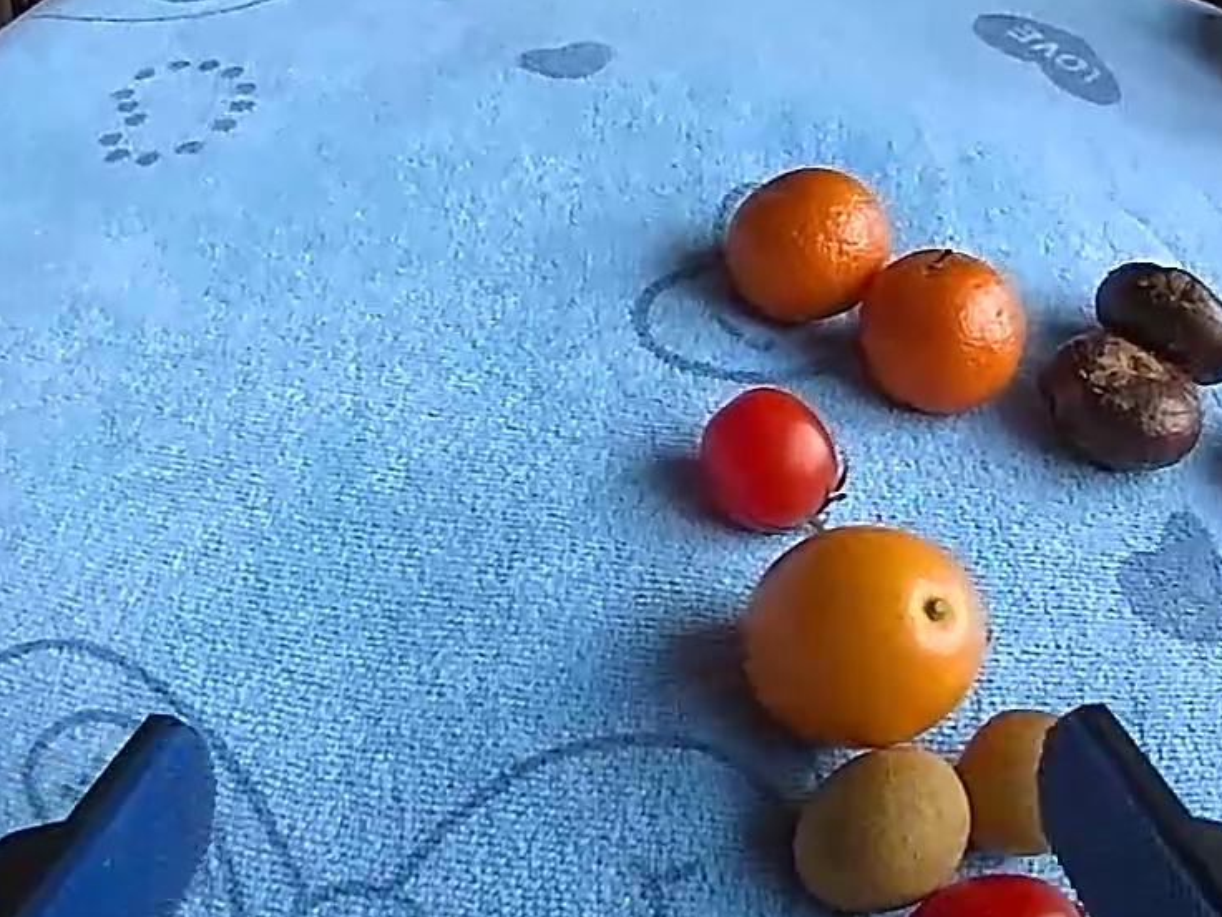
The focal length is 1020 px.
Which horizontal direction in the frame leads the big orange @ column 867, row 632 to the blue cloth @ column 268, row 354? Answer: left
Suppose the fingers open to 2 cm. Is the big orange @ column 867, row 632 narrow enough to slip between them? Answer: nope
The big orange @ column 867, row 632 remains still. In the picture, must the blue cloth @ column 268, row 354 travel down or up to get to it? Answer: down
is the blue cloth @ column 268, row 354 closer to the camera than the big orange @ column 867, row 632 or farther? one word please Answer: farther
